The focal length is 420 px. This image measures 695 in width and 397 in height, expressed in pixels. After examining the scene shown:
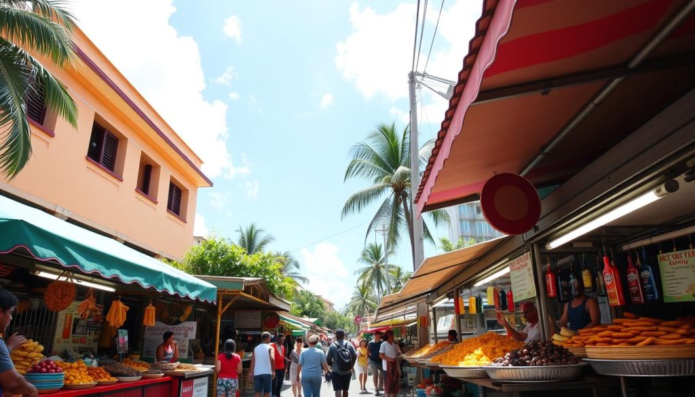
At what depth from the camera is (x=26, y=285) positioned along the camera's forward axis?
27.8 ft

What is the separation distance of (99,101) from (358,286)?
5793cm

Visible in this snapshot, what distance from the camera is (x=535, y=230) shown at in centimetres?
493

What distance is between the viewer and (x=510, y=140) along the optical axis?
4566 mm

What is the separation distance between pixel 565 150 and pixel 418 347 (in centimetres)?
929

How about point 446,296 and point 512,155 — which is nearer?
point 512,155

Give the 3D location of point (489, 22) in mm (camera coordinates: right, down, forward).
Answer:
(780, -968, 2324)

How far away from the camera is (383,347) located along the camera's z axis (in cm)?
1120

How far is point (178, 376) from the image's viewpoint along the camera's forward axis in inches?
317

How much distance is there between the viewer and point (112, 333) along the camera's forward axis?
10.9 meters

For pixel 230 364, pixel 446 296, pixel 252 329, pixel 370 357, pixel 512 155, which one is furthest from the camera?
pixel 252 329

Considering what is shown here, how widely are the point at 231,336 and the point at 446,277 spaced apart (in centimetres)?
957

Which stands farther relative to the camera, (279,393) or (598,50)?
(279,393)

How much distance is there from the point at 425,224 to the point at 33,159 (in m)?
16.5

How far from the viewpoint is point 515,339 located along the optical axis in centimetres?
596

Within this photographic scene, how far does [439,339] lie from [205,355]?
1058cm

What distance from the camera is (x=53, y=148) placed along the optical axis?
428 inches

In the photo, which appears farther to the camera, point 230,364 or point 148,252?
point 148,252

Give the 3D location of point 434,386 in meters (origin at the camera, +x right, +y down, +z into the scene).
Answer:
(1.57, 3.39, 7.64)

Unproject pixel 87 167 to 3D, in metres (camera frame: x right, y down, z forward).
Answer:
(-7.44, -0.88, 12.15)

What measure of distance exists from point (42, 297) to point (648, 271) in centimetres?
1061

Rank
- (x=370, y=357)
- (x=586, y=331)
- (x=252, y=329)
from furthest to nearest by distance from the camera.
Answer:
(x=252, y=329)
(x=370, y=357)
(x=586, y=331)

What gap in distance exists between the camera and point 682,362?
2916mm
